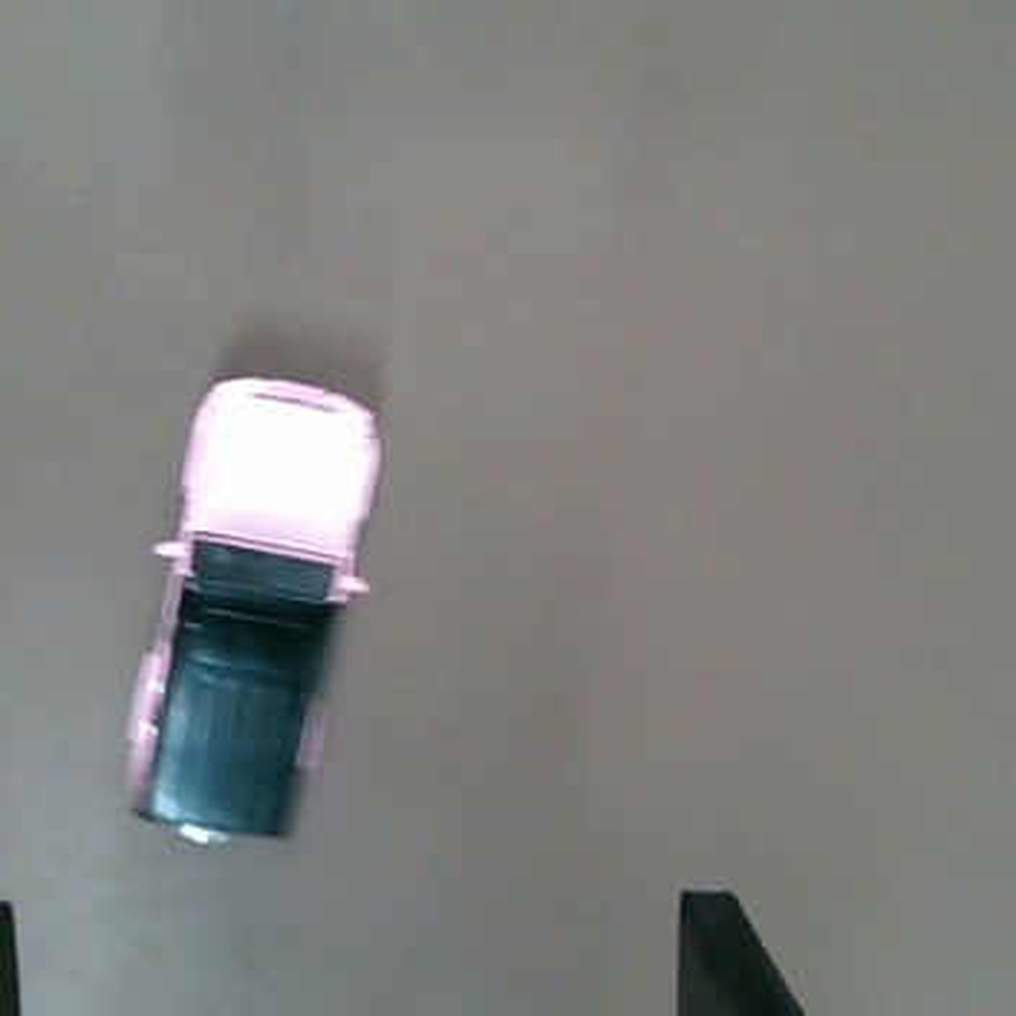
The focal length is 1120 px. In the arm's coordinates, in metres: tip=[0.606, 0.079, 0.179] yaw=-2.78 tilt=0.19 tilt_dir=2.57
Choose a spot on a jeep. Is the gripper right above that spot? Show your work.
Jeep: pixel (249, 619)
Spot straight below the gripper: (325, 601)
Error right in the image: about -0.021 m
Error up in the image: about -0.004 m
Image right, in the arm's axes = (cos(yaw), sin(yaw)) = (cos(-2.78), sin(-2.78)) = (-0.935, -0.354)
Image up, in the arm's axes = (-sin(yaw), cos(yaw)) = (0.354, -0.935)
Move = error right * image right + error up * image up = -0.021 * (-0.935, -0.354) + (-0.004) * (0.354, -0.935) = (0.018, 0.011) m
Target = tip + move = (0.606, 0.079) + (0.018, 0.011) = (0.624, 0.090) m
Length of the move = sqrt(0.018^2 + 0.011^2) = 0.021 m
Lined up (within 0.02 m)? 0.021 >= 0.02, so no
